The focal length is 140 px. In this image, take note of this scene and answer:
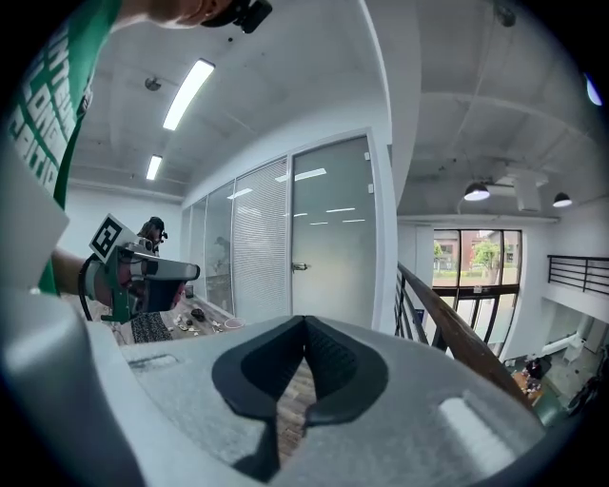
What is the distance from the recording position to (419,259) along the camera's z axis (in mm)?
3107

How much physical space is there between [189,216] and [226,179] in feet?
6.50

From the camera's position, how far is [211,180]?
251.3 centimetres

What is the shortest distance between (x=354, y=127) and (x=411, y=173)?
119.26 inches

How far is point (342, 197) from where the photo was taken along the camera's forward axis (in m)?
1.26

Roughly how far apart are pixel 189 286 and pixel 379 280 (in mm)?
3908

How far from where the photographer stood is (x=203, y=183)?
2752mm

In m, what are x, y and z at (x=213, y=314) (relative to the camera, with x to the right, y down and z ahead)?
(-1.632, 1.258, 2.077)

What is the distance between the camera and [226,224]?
6.929ft

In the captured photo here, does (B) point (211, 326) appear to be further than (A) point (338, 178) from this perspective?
Yes

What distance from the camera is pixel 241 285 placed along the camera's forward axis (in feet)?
6.26

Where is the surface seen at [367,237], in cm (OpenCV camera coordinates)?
(49.7, -3.8, 114.0)

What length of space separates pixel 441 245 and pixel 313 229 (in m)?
3.92

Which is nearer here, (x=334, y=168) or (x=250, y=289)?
(x=334, y=168)

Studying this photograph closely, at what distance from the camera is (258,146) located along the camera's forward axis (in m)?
1.82

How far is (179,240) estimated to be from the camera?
3.60 meters

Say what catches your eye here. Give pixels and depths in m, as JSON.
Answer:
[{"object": "door", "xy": [333, 238], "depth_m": 1.295}]

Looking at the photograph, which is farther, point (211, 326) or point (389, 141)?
point (211, 326)
